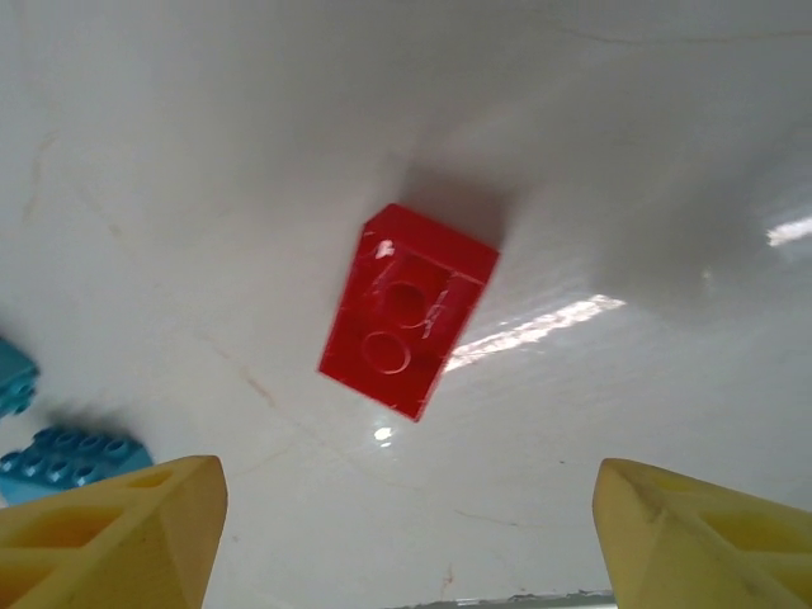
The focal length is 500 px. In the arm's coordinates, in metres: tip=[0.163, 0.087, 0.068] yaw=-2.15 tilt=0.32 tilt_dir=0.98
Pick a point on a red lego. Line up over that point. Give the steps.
Red lego: pixel (407, 311)
Where the gripper would land: (473, 336)
Gap right in the image ~ -0.013 m
Gap up in the image ~ 0.016 m
Image right, in the arm's axes = (cos(yaw), sin(yaw)) = (cos(-2.15), sin(-2.15)) = (-0.547, -0.837)
Image up, in the arm's axes = (-sin(yaw), cos(yaw)) = (0.837, -0.547)
Move = gap right * image right + gap up * image up = -0.013 * (-0.547, -0.837) + 0.016 * (0.837, -0.547) = (0.021, 0.002) m
New position = tip + move = (0.163, 0.087) + (0.021, 0.002) = (0.184, 0.089) m
Distance to move = sqrt(0.021**2 + 0.002**2) = 0.021 m
Lined up before moving (within 0.02 m)? 0.021 >= 0.02, so no
